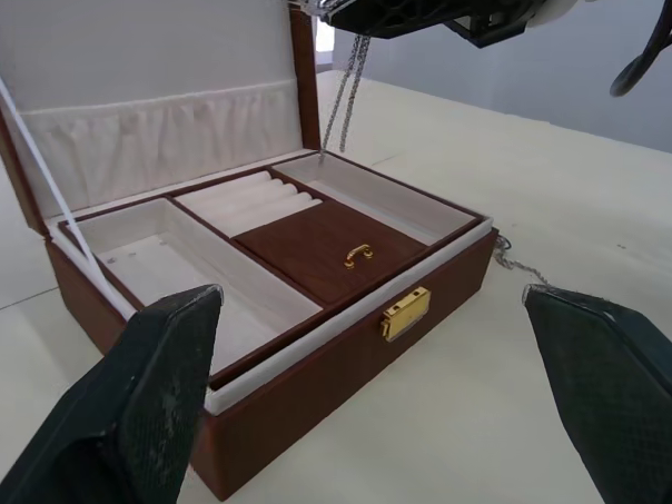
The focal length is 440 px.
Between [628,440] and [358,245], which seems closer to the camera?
[628,440]

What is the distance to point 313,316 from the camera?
0.636 ft

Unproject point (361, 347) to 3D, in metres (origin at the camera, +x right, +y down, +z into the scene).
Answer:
(0.013, 0.047, 0.215)

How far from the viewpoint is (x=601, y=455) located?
7.3 cm

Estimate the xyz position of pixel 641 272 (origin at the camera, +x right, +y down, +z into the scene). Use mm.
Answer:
(252, 17, 355)

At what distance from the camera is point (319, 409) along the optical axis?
21.1 centimetres

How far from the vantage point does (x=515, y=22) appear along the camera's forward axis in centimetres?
19.9

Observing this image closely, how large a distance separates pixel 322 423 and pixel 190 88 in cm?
24.7

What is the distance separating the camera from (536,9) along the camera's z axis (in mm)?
194

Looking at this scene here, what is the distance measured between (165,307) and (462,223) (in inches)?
9.96

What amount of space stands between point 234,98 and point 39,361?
0.223 m

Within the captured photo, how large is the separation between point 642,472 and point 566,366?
0.022 m

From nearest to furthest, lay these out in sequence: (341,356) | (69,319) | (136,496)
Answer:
(136,496)
(341,356)
(69,319)

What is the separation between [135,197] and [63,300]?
0.080 meters

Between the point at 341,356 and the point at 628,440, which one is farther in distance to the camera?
the point at 341,356

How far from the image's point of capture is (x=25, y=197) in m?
0.237

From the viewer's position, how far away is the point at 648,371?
6.2 centimetres

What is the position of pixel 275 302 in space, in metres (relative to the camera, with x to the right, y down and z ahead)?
(-0.030, 0.025, 0.220)

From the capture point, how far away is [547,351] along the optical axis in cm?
9.0

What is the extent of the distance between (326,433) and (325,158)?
0.236 meters

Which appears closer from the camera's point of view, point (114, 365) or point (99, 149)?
point (114, 365)

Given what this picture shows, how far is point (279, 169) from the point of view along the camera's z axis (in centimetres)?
35.1

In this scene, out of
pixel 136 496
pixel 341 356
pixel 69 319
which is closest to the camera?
pixel 136 496
